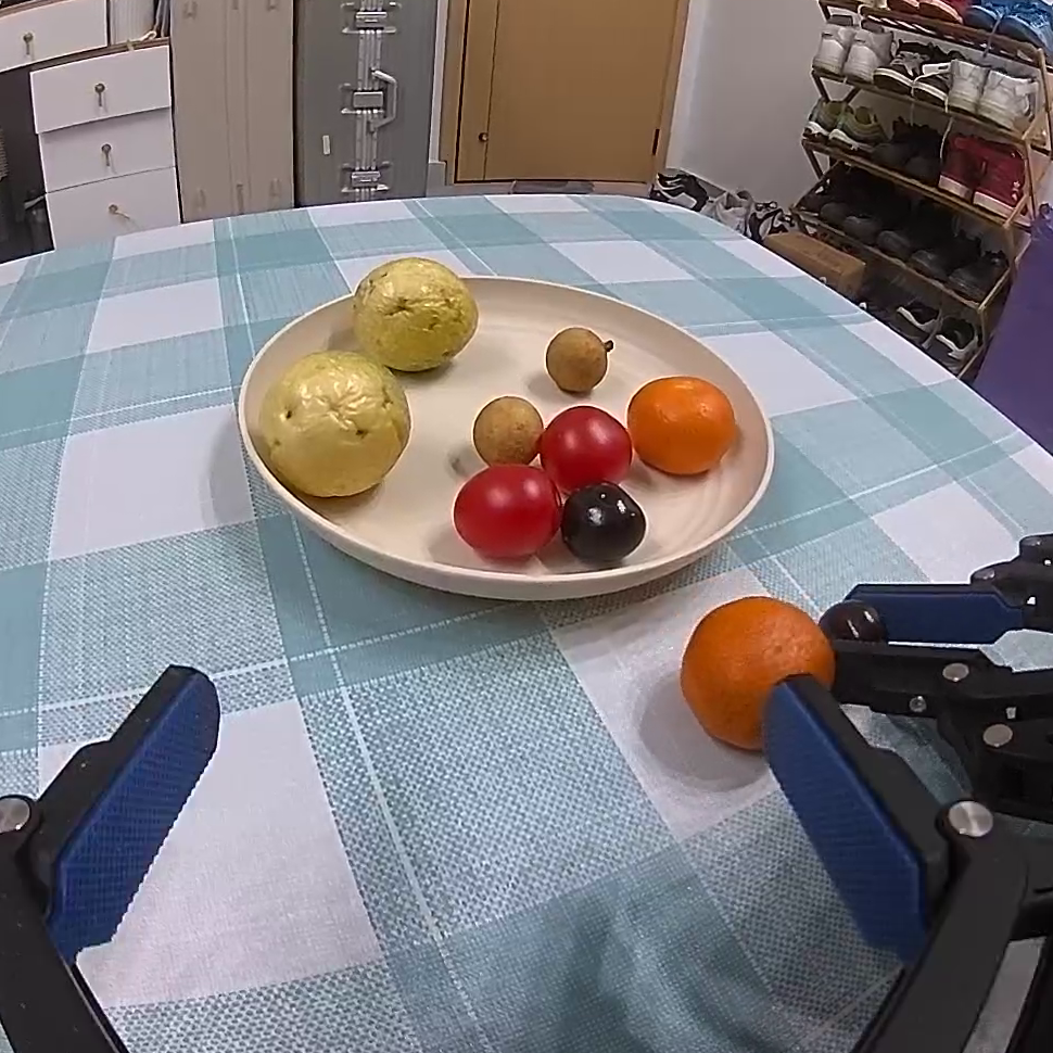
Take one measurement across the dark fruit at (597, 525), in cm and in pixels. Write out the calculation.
True size ≈ 2.9 cm
Opposite edges: (569, 549), (632, 498)
Size in pixels = sqrt((632 - 569)^2 + (549 - 498)^2) = 81 px
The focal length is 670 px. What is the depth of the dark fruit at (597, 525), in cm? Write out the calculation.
Distance from the camera = focal length * true size / size in pixels = 670 * 2.9 / 81 = 24.0 cm
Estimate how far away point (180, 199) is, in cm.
152.5
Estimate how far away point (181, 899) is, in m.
0.138
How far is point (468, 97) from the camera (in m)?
2.427
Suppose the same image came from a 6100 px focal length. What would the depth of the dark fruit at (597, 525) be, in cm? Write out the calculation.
Distance from the camera = focal length * true size / size in pixels = 6100 * 2.9 / 81 = 218.4 cm
